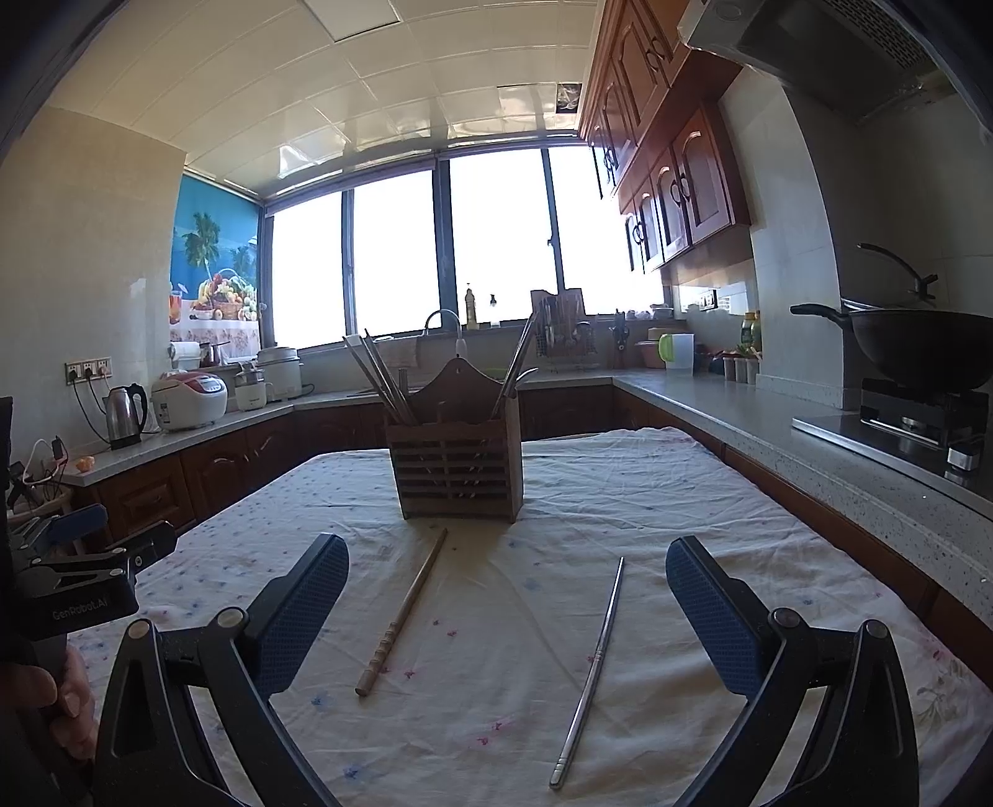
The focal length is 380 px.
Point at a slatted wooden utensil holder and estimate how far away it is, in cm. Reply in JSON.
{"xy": [457, 464], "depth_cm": 42.4}
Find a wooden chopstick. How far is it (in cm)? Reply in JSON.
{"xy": [363, 688], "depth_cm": 18.2}
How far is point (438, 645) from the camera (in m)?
0.230
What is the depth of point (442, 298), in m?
2.182
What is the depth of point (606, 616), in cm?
24.5
